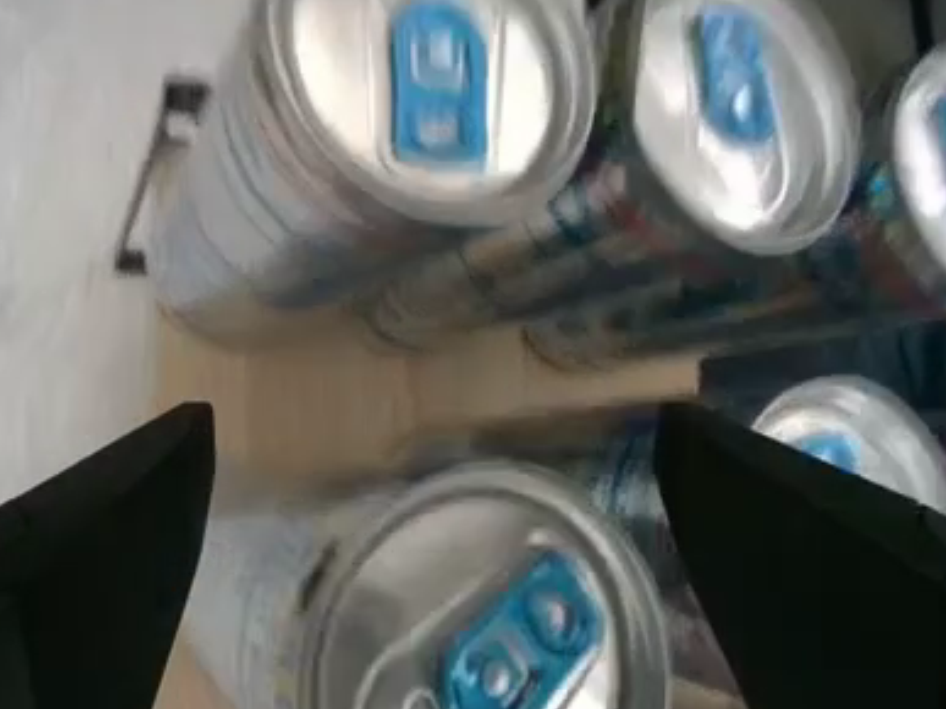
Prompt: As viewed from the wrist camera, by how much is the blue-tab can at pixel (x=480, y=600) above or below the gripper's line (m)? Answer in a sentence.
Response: Jog 0.015 meters down.

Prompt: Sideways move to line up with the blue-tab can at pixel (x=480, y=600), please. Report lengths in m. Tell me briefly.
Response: Close to 0.005 meters to the right.

